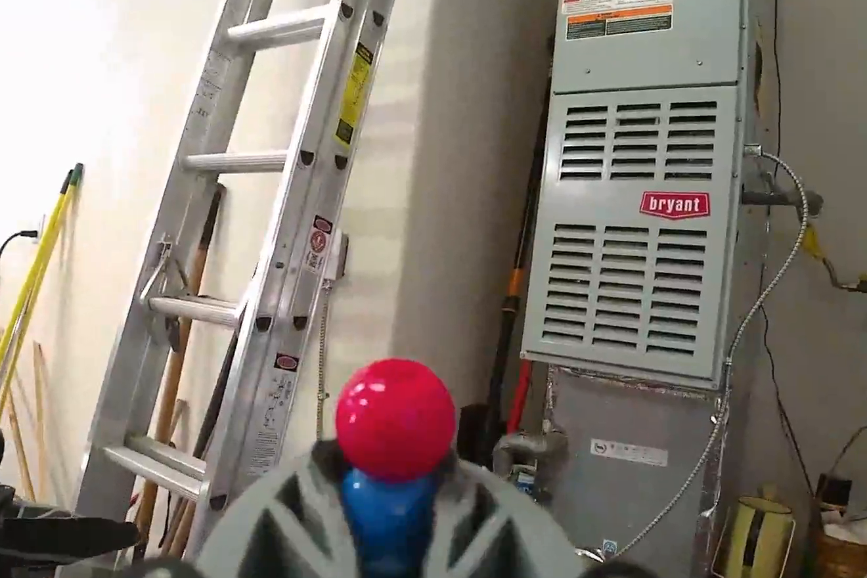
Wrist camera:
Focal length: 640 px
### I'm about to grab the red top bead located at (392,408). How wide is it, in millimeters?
20 mm.

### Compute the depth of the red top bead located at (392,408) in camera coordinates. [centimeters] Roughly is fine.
10 cm.

